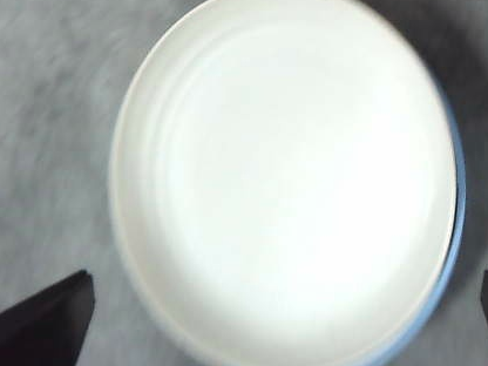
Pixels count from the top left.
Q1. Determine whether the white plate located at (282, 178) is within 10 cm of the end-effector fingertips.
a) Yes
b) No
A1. b

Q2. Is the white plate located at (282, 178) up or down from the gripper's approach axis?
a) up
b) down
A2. b

